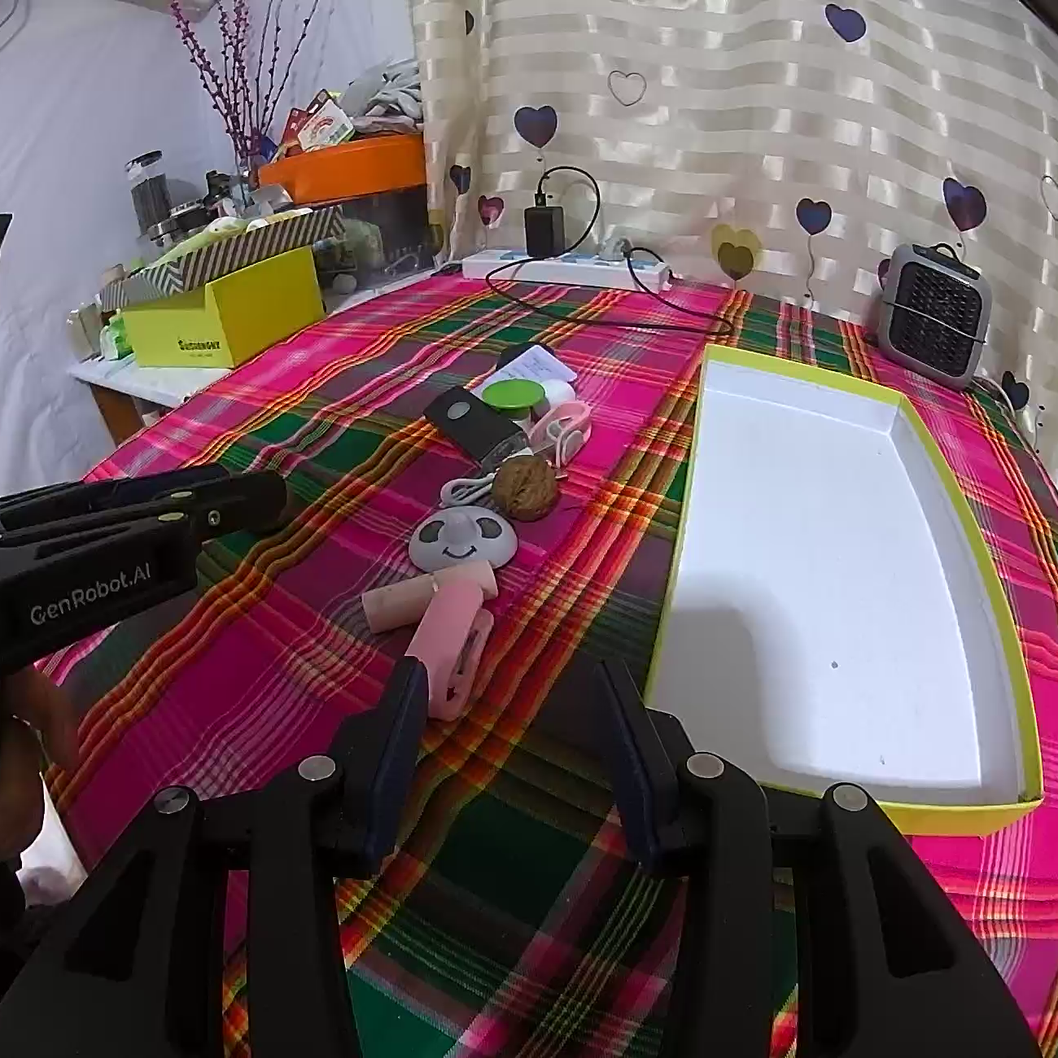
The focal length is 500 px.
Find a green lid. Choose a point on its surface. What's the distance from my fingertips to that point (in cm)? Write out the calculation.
Where the fingertips would meet: at (509, 684), depth ≈ 12.9 cm
Green lid: at (515, 395), depth ≈ 25.8 cm
Forward = object depth - fingertip depth = 25.8 - 12.9 = 12.9 cm
Right of the fingertips ≈ 0.4 cm
Down from the fingertips ≈ -11.6 cm
Total distance = √(forward² + right² + down²) = √(12.9² + 0.4² + (-11.6)²) = 17.4 cm
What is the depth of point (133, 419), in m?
0.819
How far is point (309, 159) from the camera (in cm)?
47.2
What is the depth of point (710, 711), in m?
0.152
